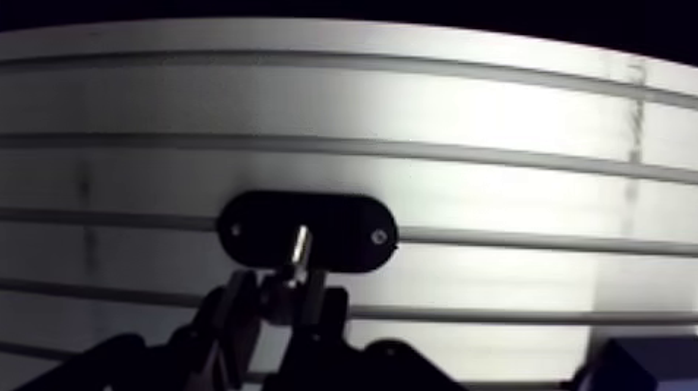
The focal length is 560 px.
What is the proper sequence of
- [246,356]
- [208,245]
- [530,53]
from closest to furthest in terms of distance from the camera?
1. [246,356]
2. [530,53]
3. [208,245]

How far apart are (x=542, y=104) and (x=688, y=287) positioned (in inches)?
6.57

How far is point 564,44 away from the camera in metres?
0.31

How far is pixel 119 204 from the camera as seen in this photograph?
330mm

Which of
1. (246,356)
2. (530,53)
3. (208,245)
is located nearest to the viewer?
(246,356)

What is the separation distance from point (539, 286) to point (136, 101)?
0.27 meters

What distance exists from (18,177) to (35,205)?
23 mm

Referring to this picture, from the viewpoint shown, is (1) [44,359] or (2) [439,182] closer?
(2) [439,182]

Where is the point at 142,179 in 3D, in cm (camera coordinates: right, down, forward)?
(-12.6, -1.1, 32.8)

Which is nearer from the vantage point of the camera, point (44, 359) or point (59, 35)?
point (59, 35)

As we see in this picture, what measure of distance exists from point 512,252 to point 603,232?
62 mm

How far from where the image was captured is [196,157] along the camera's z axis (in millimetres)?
325

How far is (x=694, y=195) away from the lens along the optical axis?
322 millimetres

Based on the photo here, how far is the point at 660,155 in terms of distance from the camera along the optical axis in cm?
31.8

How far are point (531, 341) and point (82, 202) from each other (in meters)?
0.30

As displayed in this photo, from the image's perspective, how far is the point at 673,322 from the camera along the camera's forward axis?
34.0cm

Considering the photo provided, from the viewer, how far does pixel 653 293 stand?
0.33 m

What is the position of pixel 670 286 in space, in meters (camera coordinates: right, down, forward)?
(0.218, 0.059, 0.331)

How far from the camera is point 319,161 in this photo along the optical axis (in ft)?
1.06

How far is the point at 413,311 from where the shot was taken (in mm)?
343

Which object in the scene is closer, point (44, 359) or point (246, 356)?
point (246, 356)

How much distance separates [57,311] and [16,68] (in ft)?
0.55

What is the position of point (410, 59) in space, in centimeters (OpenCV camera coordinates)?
(3.5, -7.9, 31.8)
